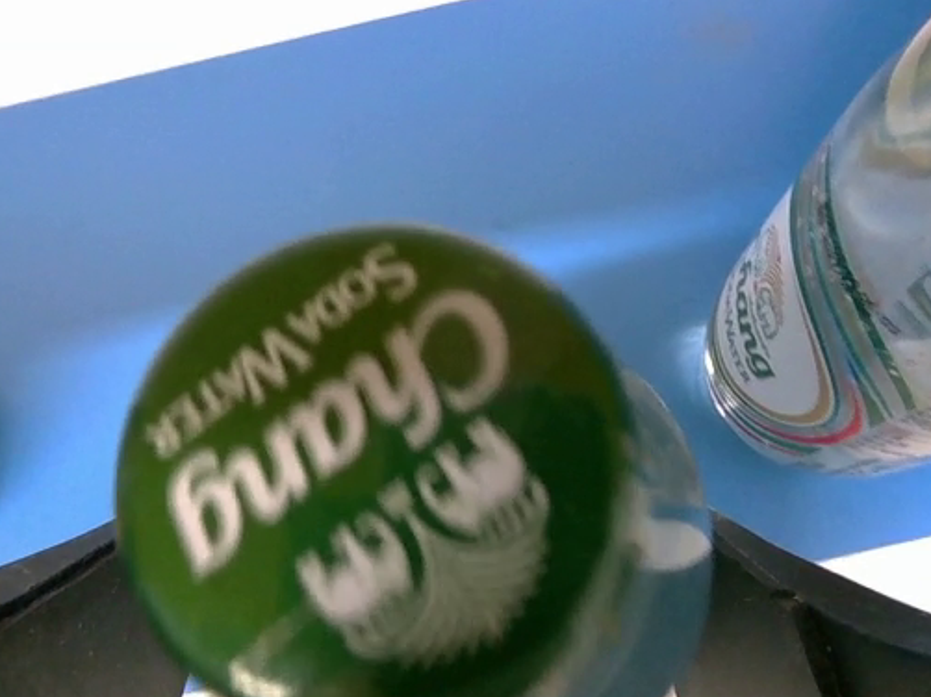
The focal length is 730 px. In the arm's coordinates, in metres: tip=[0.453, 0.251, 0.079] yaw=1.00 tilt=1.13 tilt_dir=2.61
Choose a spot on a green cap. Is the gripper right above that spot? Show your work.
Green cap: pixel (379, 486)
Where the gripper would land: (432, 496)
Gap right in the image ≈ 0.008 m, ignoring height (the point only appears left of the landing spot because of the viewpoint)
Gap up in the image ≈ -0.010 m
Image right, in the arm's axes = (cos(yaw), sin(yaw)) = (cos(1.00), sin(1.00)) = (0.540, 0.841)
Image up, in the arm's axes = (-sin(yaw), cos(yaw)) = (-0.841, 0.540)
Move = gap right × image right + gap up × image up = 0.008 × (0.540, 0.841) + (-0.010) × (-0.841, 0.540) = (0.013, 0.001) m
Target = tip + move = (0.453, 0.251) + (0.013, 0.001) = (0.466, 0.252) m
Distance to move = √(0.013² + 0.001²) = 0.013 m
Lined up (within 0.02 m)? 0.013 < 0.02, so yes
